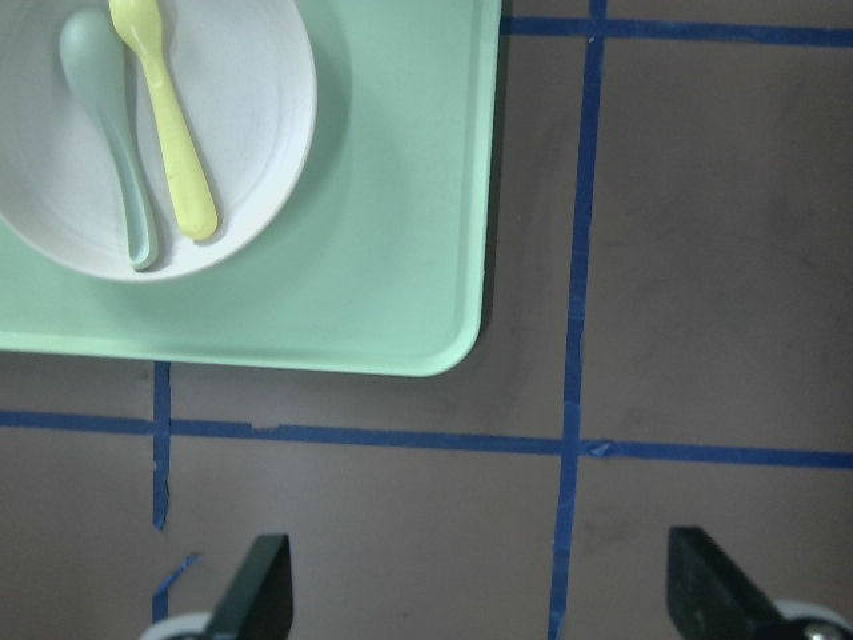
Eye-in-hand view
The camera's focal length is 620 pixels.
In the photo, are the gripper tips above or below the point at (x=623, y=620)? above
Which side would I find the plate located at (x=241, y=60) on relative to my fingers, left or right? left
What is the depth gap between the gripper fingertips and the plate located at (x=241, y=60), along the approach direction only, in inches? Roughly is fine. 8 inches
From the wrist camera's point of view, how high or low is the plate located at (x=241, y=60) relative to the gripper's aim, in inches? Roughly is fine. up 7 inches
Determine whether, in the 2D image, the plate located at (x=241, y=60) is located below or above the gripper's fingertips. above
